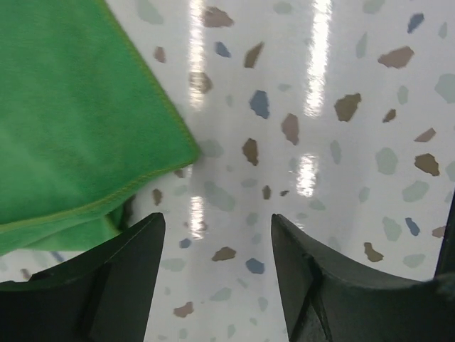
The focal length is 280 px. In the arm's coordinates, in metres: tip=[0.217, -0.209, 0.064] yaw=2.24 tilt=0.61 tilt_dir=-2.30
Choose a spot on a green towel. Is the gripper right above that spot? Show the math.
Green towel: at (92, 128)
Going straight down, the gripper lands at: (228, 189)
Gap right in the picture ~ -0.095 m
Gap up in the picture ~ 0.042 m
Picture right, in the arm's axes = (cos(yaw), sin(yaw)) = (cos(2.24), sin(2.24)) = (-0.620, 0.784)
Picture up, in the arm's axes = (-sin(yaw), cos(yaw)) = (-0.784, -0.620)
Move = gap right * picture right + gap up * picture up = -0.095 * (-0.620, 0.784) + 0.042 * (-0.784, -0.620) = (0.026, -0.101) m
New position = tip + move = (0.217, -0.209) + (0.026, -0.101) = (0.243, -0.310) m
Length of the move = sqrt(0.026**2 + (-0.101)**2) = 0.104 m
Lined up (within 0.02 m)? 0.104 >= 0.02, so no
